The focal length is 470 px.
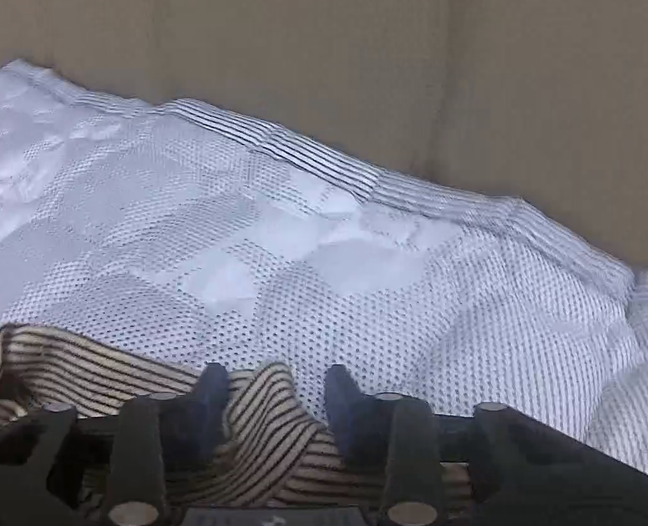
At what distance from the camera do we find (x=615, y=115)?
0.484 ft

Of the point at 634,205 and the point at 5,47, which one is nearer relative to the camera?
the point at 634,205

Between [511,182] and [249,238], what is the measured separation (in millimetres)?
119

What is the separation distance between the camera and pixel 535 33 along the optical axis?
0.149m

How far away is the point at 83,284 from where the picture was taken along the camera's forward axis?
197mm

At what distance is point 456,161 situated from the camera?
7.98 inches

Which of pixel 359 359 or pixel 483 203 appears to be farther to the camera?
pixel 483 203

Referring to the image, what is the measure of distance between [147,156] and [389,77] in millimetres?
145

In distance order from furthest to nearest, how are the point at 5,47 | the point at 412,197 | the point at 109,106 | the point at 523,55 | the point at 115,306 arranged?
the point at 5,47
the point at 109,106
the point at 412,197
the point at 115,306
the point at 523,55

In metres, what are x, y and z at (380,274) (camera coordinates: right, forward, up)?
(0.023, 0.192, -0.004)

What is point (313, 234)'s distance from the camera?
0.212 meters

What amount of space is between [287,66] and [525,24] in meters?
0.120

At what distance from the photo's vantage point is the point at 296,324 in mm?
178

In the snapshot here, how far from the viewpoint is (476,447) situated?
0.266 ft

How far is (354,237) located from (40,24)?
13.99 inches

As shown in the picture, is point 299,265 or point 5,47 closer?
point 299,265

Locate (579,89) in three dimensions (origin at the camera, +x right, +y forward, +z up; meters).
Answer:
(0.097, 0.151, 0.065)

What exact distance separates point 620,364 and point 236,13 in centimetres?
24.0

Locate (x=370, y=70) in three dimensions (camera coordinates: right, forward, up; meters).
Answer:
(0.022, 0.201, 0.087)

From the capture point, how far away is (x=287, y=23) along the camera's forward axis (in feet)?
0.686

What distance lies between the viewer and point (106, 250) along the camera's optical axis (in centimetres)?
21.1

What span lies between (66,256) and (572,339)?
23.0cm

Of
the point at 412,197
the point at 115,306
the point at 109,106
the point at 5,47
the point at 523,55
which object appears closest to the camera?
the point at 523,55
